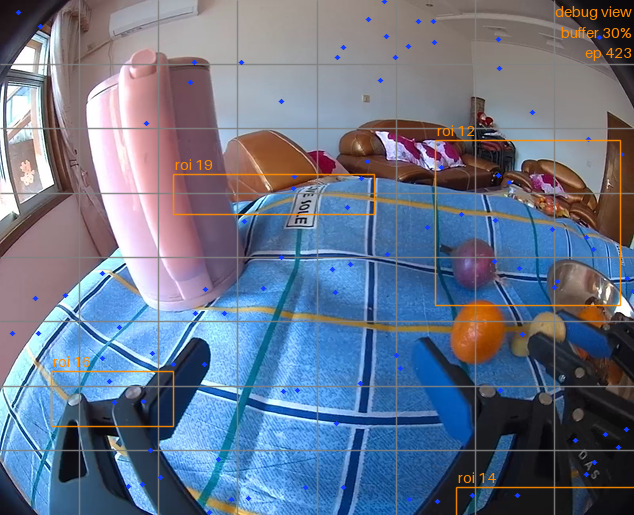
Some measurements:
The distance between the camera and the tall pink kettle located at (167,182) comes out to 0.110 meters.
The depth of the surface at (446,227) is 0.248 meters.
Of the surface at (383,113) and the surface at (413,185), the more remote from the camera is the surface at (383,113).
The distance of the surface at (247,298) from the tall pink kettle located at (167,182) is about 0.139 meters.
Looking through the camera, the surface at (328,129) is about 2.197 meters away.
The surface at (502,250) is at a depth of 0.227 meters.
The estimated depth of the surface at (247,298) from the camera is 0.226 meters.
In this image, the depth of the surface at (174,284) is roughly 0.199 meters.
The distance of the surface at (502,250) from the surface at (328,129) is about 2.439 meters.
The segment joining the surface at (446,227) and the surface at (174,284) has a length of 0.295 meters.
